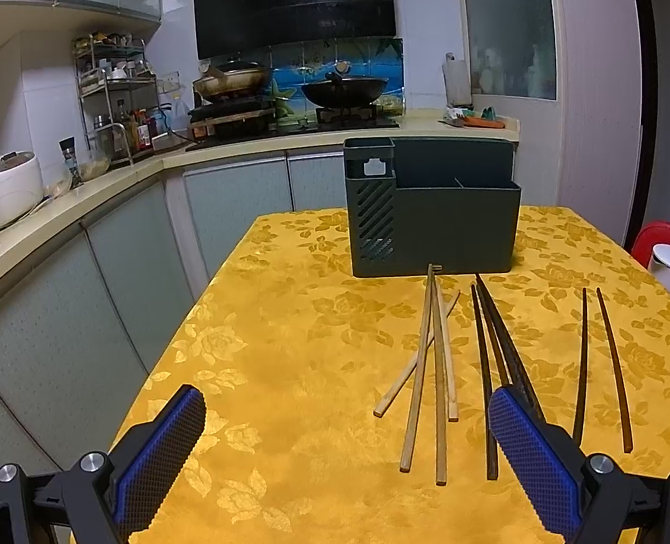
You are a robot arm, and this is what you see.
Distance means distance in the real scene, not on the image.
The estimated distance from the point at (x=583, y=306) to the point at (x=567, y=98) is 66.8cm.
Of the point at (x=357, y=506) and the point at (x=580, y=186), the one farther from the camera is the point at (x=580, y=186).
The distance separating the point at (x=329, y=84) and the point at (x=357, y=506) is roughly 116.4cm.
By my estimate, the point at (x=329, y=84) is 105.6cm from the camera.
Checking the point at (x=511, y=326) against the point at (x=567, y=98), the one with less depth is the point at (x=511, y=326).
